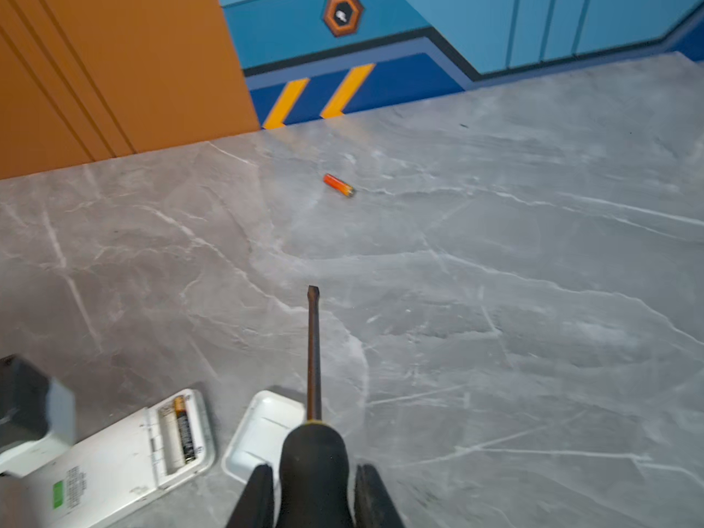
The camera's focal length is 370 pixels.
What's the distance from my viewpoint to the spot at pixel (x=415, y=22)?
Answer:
The depth of the spot at pixel (x=415, y=22) is 17.3 inches.
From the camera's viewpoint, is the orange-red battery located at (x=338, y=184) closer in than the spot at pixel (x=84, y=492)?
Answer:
no
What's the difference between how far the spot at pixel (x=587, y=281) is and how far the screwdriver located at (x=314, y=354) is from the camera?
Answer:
Depth-wise, the spot at pixel (x=587, y=281) exceeds the screwdriver located at (x=314, y=354) by 6.0 inches.
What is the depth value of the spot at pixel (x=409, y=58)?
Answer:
The spot at pixel (x=409, y=58) sits 18.3 inches from the camera.
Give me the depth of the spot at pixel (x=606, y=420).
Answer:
The picture puts the spot at pixel (x=606, y=420) at a depth of 9.1 inches.
